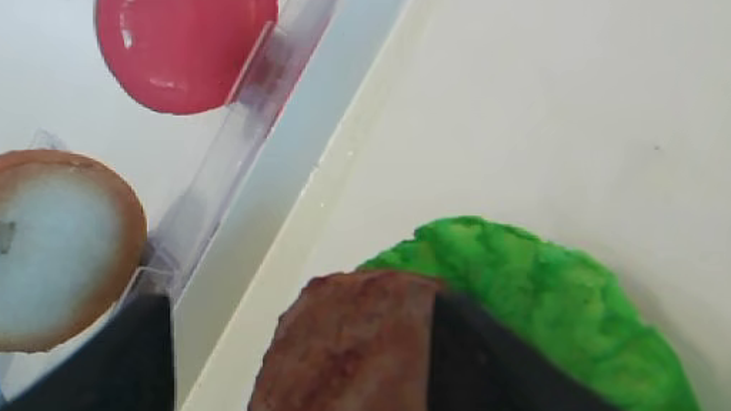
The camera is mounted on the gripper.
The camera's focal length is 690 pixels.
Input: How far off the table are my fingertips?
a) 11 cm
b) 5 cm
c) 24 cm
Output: a
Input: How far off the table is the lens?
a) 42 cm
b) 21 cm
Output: b
